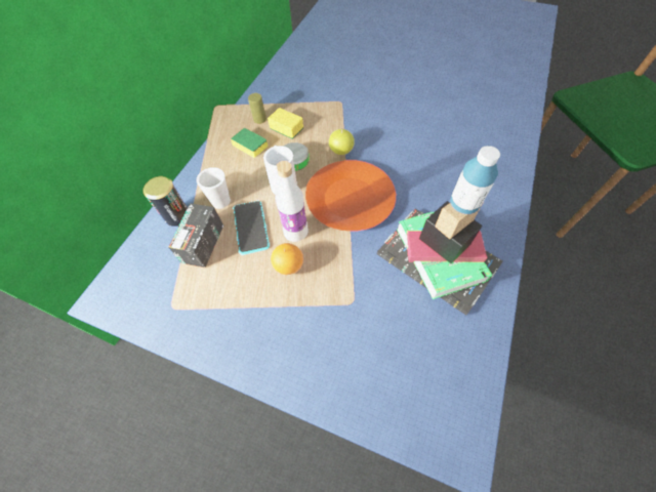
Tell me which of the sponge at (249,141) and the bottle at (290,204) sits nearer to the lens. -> the bottle
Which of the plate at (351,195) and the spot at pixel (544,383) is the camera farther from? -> the spot at pixel (544,383)
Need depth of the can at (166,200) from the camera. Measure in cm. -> 81.9 cm
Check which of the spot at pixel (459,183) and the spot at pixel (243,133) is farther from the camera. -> the spot at pixel (243,133)
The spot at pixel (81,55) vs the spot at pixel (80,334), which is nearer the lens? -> the spot at pixel (81,55)
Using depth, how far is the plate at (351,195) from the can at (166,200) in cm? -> 45.2 cm
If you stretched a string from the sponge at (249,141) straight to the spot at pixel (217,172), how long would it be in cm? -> 18.2 cm
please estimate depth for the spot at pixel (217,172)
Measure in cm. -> 88.6 cm
